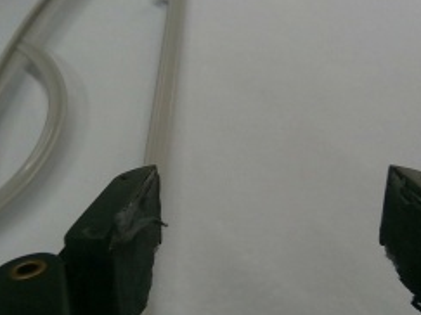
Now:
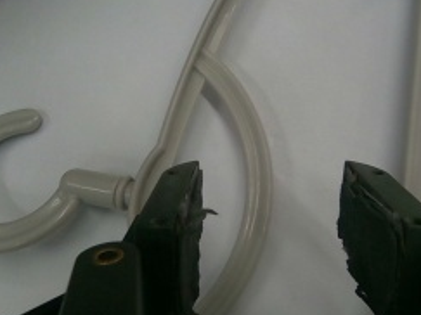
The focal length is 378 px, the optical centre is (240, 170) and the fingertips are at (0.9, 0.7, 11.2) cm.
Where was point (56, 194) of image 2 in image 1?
out of view
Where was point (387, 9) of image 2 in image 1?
[153, 18]
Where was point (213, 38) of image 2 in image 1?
[34, 31]
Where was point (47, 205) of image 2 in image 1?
out of view
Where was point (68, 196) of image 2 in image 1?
out of view
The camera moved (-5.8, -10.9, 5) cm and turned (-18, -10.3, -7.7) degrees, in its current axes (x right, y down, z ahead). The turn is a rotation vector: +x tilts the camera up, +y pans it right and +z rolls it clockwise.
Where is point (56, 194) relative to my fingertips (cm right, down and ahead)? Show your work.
Same point in image 1: out of view, so can't triangulate
Depth by eye ~ 14.6 cm
Right of the camera = (x - centre x) * depth / focal length = (56 - 240) * 14.6 / 378 = -7.1 cm
Down from the camera = (y - centre y) * depth / focal length = (194 - 170) * 14.6 / 378 = 0.9 cm
From the fingertips = (right, down, depth) - fingertips = (-7.1, 0.9, 14.6) - (0.9, 0.7, 11.2) = (-8.0, 0.2, 3.4) cm
Between the fingers? no
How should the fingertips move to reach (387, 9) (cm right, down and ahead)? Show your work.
Same point in image 1: (153, 18)
Lens distortion: small
Corrected for the turn = (153, 18) rotated by (18, 10.3, 7.7) degrees = (246, -148)
Shift in y = -148 - 9 = -157 px
Pixels from centre = -148 - 170 = -318 px
Depth = (focal length * move down - pixels from centre * move ahead) / shift = (378 * (-10.9) - (-318) * 5) / (-157) = (-4120.2 - (-1590)) / (-157) = -2530.2 / (-157) = 16.1 cm
Right of the camera = (x - centre x) * depth / focal length = (387 - 240) * 16.1 / 378 = 6.3 cm
Down from the camera = (y - centre y) * depth / focal length = (9 - 170) * 16.1 / 378 = -6.9 cm
From the fingertips = (right, down, depth) - fingertips = (6.3, -6.9, 16.1) - (0.9, 0.7, 11.2) = (5.4, -7.6, 4.9) cm
Between the fingers? no
